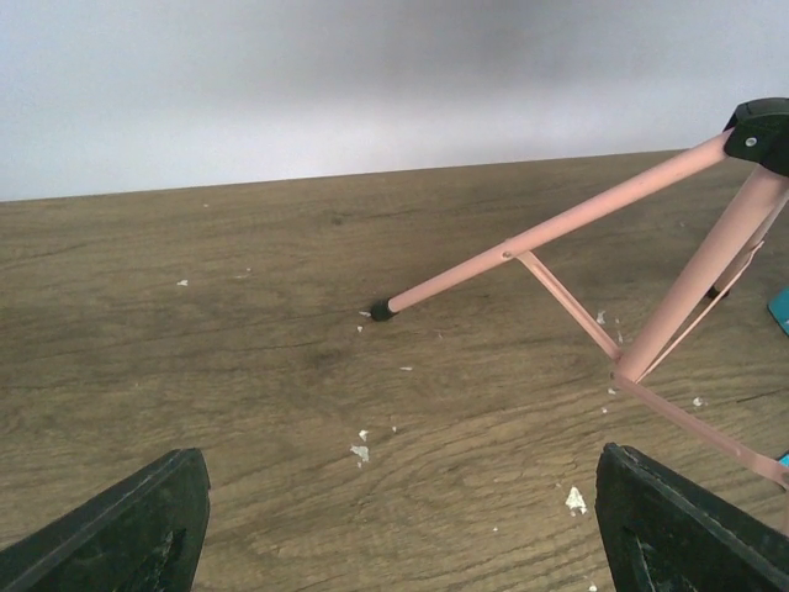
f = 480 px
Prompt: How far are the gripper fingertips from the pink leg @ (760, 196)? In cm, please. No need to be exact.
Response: 26 cm

